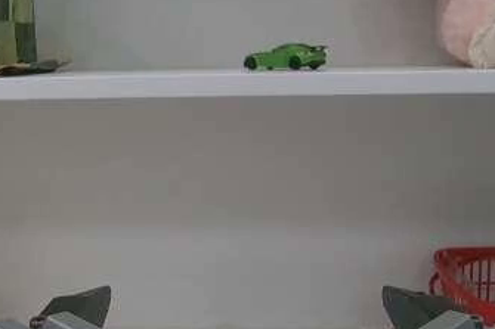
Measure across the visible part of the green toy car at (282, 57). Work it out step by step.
True span: about 7.6 cm
Edges: (247, 57), (325, 57)
Span in pixels = 325 - 247 = 78 px
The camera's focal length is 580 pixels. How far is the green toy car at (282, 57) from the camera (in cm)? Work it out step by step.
Depth = focal length * true span / span in pixels = 580 * 7.6 / 78 = 56.5 cm
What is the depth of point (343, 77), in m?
0.47
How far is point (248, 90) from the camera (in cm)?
47.5
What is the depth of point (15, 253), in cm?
76.6
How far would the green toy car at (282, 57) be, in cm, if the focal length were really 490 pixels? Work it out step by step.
Depth = focal length * true span / span in pixels = 490 * 7.6 / 78 = 47.7 cm
